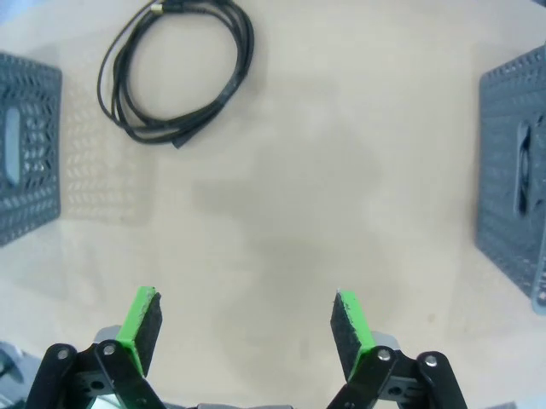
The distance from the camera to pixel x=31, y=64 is 24 centimeters.
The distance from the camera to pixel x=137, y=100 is 30 centimeters.
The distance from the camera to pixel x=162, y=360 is 37 centimeters.
